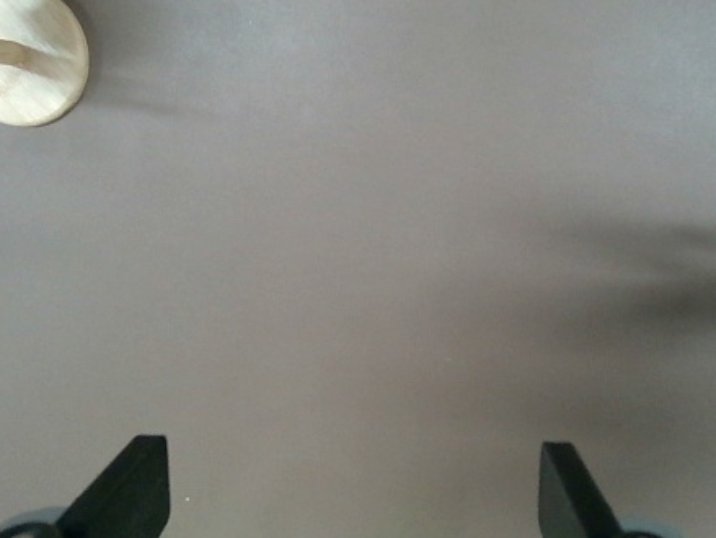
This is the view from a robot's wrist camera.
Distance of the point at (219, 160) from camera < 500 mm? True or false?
False.
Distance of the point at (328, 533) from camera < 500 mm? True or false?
False.
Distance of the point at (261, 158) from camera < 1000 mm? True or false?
True.
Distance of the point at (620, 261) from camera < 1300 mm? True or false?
True.
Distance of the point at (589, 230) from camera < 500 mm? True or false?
False.
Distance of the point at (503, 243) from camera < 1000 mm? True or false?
True.
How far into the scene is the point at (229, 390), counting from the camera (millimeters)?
672
